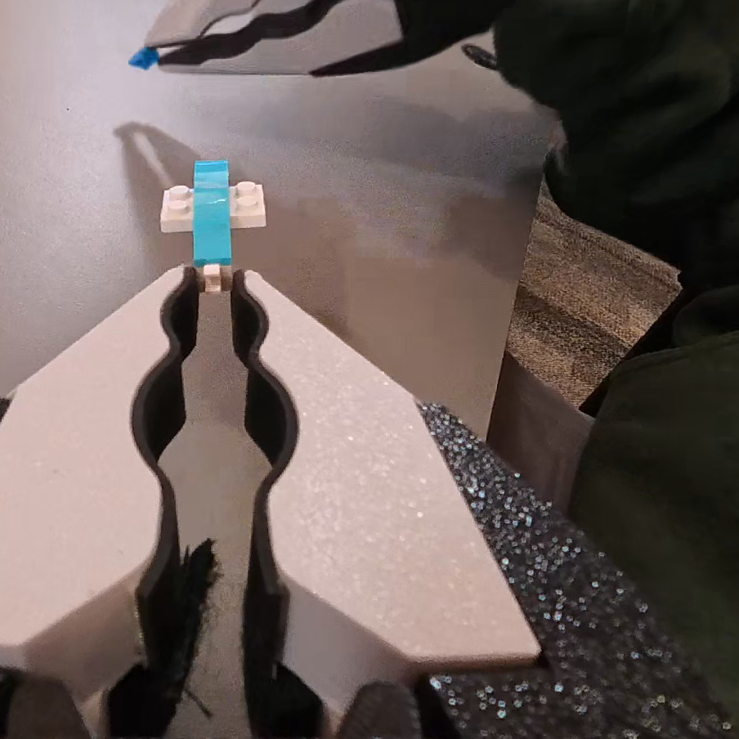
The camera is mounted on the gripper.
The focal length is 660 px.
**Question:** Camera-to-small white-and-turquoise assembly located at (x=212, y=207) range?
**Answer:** 13.8 centimeters

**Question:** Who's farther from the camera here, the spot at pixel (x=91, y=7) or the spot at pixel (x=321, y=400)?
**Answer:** the spot at pixel (x=91, y=7)

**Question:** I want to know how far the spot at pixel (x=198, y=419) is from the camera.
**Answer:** 19.3 centimeters

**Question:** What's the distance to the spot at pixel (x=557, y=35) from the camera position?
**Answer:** 30.7 centimeters

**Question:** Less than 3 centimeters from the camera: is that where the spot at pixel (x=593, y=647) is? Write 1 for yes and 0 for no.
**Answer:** 0

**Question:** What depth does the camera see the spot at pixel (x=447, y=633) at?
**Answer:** 7.0 centimeters

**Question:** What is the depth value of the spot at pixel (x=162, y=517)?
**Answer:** 7.4 centimeters

